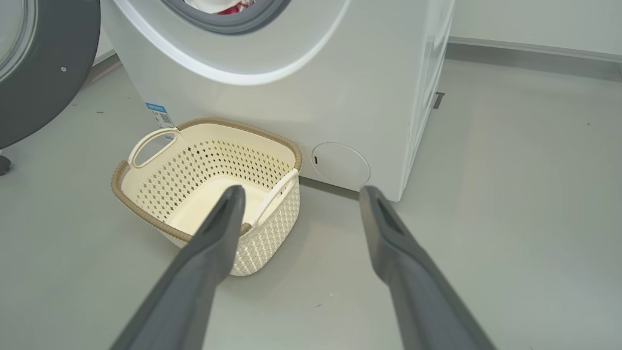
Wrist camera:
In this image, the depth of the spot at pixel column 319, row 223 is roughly 52.9 centimetres.
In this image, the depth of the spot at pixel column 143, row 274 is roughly 47.8 centimetres.
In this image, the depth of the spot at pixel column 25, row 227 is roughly 57.7 centimetres.
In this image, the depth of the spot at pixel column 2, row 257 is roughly 52.1 centimetres.
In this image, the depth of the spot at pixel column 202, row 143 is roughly 57.0 centimetres.
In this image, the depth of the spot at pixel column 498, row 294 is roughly 41.8 centimetres.
